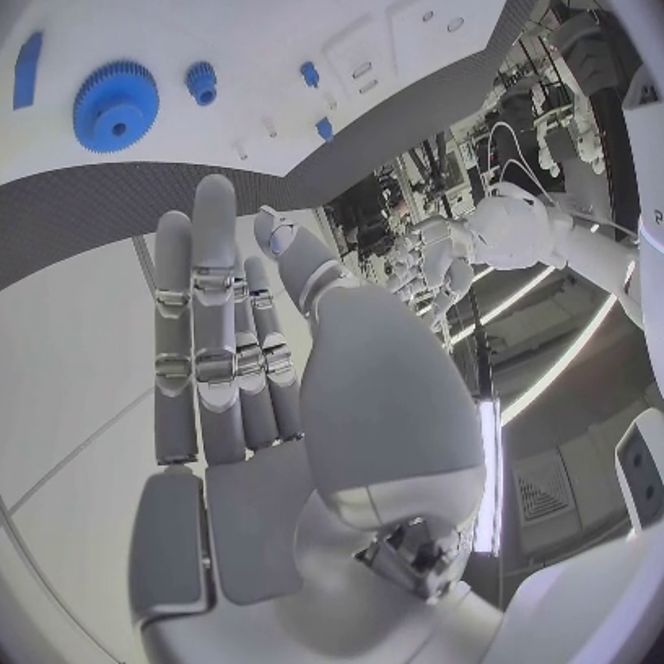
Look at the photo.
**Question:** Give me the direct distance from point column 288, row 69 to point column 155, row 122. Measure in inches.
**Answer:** 4.9 in

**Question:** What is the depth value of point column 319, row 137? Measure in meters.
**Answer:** 0.293 m

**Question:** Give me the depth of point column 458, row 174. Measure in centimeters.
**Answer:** 221.9 cm

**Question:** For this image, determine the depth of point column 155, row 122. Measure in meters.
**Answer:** 0.108 m

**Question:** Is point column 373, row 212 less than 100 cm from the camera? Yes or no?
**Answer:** No

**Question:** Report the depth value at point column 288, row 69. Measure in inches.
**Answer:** 5.5 in

